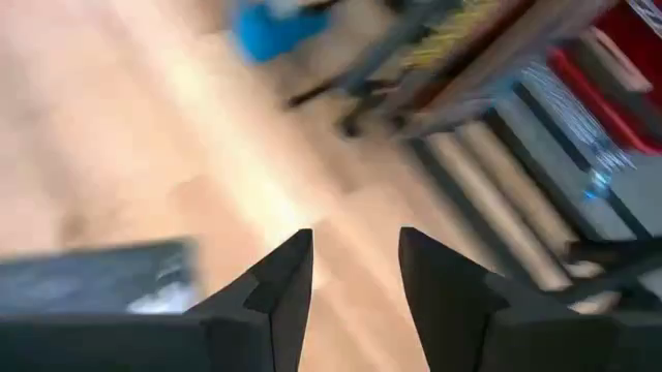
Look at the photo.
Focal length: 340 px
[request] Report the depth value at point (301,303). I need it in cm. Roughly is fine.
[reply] 8
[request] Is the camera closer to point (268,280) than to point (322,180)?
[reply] yes
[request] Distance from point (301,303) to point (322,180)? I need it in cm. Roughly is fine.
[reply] 28
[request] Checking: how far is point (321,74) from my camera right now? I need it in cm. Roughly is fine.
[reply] 40
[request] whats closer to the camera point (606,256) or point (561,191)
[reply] point (606,256)
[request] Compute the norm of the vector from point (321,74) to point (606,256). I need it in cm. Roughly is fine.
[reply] 37
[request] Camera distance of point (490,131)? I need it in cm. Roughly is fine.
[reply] 42
